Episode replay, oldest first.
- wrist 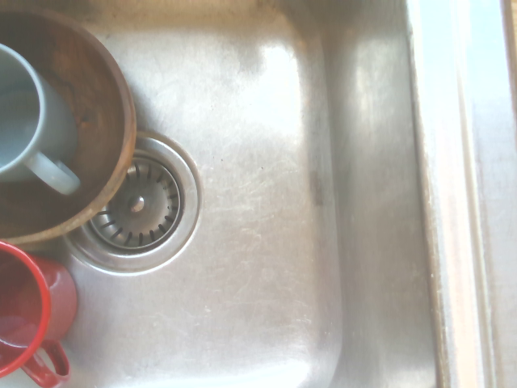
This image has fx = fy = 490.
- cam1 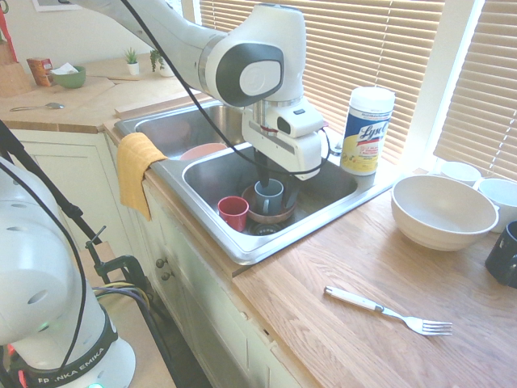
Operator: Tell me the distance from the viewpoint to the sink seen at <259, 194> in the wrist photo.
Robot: 39 centimetres
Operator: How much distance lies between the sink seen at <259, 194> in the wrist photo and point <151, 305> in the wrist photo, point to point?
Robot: 12 centimetres
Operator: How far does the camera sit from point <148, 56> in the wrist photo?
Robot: 39 centimetres
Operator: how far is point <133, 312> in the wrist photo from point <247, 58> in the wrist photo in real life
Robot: 22 centimetres
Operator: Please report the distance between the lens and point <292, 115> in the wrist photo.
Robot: 39 centimetres
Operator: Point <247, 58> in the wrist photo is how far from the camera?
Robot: 39 centimetres
